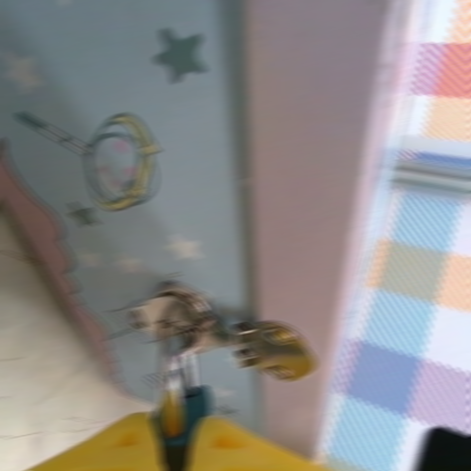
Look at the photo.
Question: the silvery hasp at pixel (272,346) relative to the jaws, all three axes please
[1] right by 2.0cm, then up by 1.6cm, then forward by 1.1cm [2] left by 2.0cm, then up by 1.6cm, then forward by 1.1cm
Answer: 1

